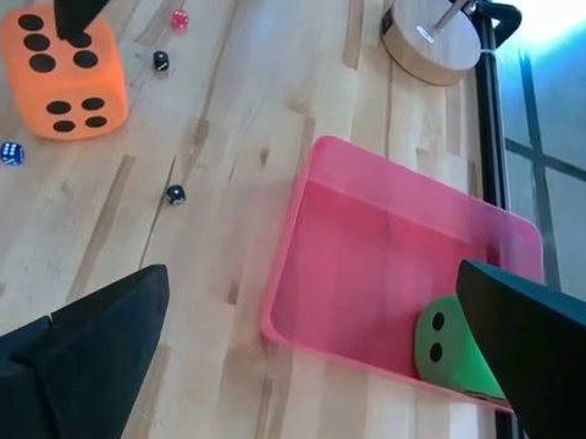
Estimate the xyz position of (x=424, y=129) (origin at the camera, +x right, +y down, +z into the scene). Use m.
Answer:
(0.164, -0.113, 0.504)

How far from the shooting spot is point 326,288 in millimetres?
382

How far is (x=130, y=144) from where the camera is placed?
36.9 centimetres

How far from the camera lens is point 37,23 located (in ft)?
0.96

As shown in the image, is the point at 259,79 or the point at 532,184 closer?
the point at 259,79

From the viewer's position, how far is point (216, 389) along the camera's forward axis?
0.32 m

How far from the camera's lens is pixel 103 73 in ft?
0.99

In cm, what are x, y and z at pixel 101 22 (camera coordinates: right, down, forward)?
(-15.3, -15.8, 31.5)

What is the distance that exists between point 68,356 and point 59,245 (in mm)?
296

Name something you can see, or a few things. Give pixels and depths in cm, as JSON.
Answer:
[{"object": "pink tray", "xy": [385, 257], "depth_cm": 41.6}]

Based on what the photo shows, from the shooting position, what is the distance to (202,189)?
37.7 centimetres

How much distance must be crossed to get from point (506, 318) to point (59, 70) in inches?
12.67

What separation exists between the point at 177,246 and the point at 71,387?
0.29m

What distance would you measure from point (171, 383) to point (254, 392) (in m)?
0.07

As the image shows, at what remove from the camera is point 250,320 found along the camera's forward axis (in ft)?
1.14

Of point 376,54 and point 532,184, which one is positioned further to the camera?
point 532,184

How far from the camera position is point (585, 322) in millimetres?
71

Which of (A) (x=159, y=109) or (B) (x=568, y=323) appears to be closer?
(B) (x=568, y=323)
